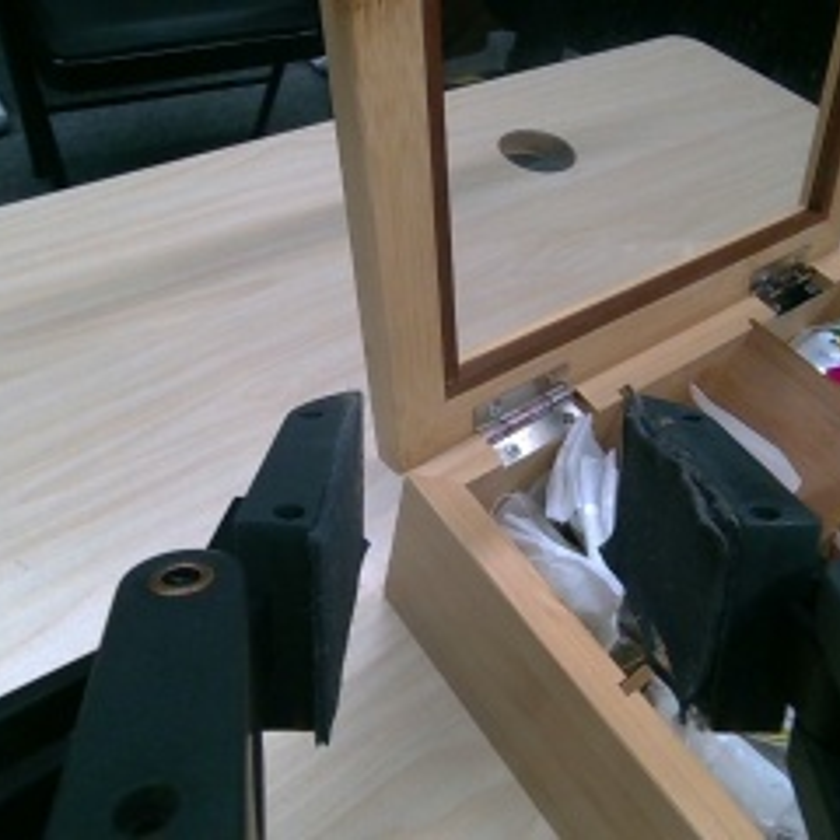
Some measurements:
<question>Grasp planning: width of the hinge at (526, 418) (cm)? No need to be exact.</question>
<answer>Best guess: 2cm.</answer>
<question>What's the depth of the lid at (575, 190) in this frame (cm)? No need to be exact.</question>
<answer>It's 22cm away.</answer>
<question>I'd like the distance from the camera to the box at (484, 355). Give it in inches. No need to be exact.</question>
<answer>Around 9in.</answer>
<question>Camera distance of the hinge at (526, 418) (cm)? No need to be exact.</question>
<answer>The depth is 23cm.</answer>
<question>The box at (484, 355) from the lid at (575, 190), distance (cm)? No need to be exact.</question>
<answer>Estimated: 6cm.</answer>
